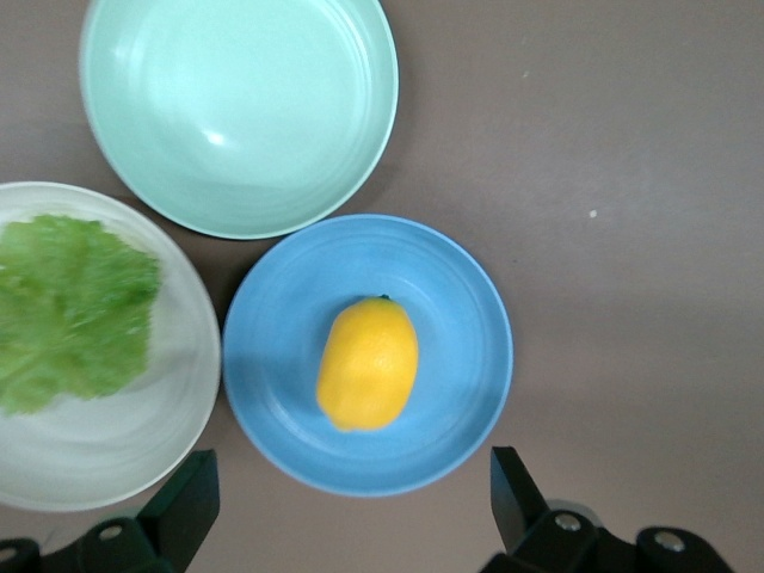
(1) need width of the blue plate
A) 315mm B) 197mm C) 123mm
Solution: B
